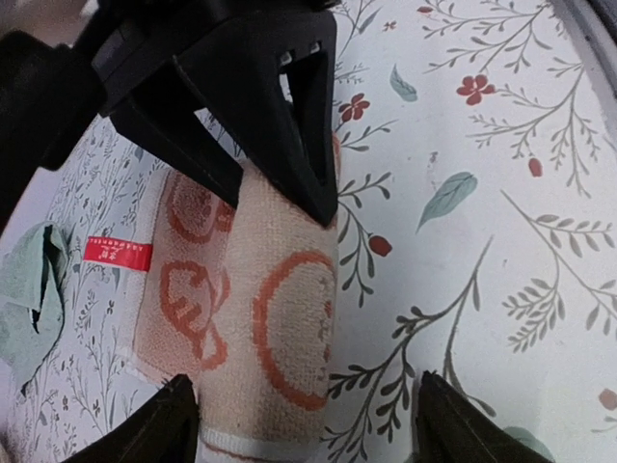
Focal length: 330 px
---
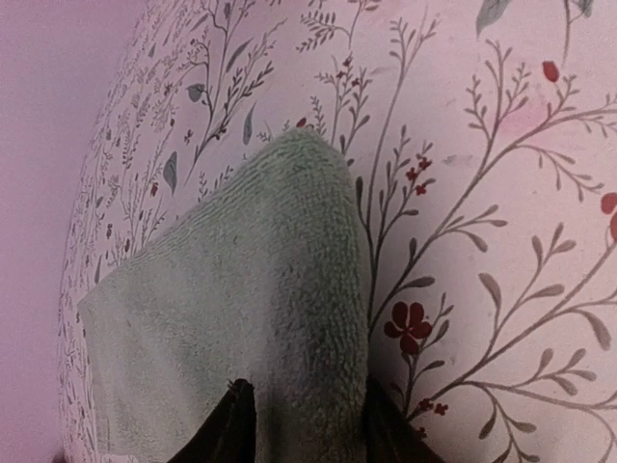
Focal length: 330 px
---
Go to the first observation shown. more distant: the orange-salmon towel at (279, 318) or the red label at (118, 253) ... The red label
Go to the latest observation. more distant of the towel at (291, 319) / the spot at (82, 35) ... The spot at (82, 35)
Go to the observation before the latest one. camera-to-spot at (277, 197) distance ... 111 millimetres
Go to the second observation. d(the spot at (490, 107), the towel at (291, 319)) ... 92 millimetres
